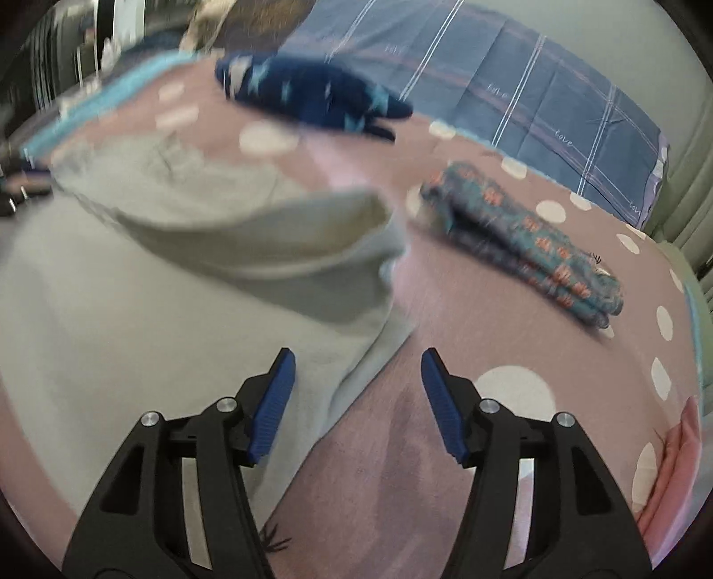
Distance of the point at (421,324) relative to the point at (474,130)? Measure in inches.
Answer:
Roughly 29.2 in.
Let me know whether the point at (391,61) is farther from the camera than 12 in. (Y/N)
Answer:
Y
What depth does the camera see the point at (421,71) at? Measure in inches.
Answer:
Around 25.7 in.
